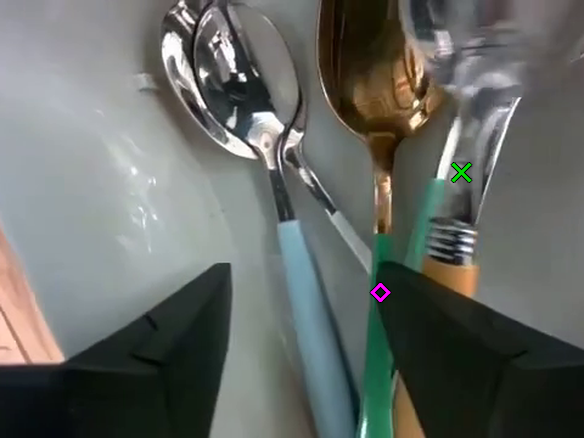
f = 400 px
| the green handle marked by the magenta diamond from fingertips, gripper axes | Right by 0.7 in / down by 0.0 in / back by 0.1 in |
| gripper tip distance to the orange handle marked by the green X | 1.9 in |
